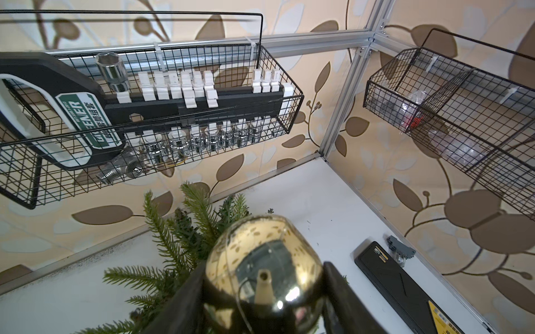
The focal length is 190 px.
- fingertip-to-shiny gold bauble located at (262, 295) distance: 2.9cm.
